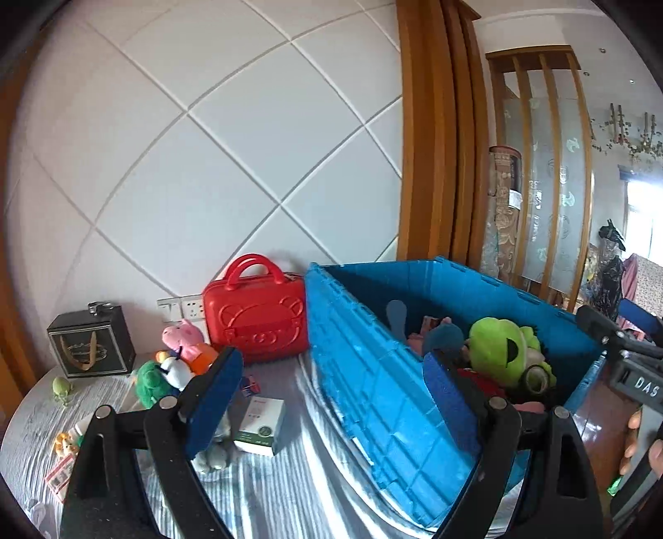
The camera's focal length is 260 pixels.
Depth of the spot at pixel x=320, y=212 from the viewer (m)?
Maybe 0.817 meters.
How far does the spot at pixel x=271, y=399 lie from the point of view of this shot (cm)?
Maybe 52.4 centimeters.
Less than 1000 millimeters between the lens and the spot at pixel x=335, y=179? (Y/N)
Y
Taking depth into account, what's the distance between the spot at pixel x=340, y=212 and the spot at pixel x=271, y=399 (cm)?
Roughly 62.2 centimeters.
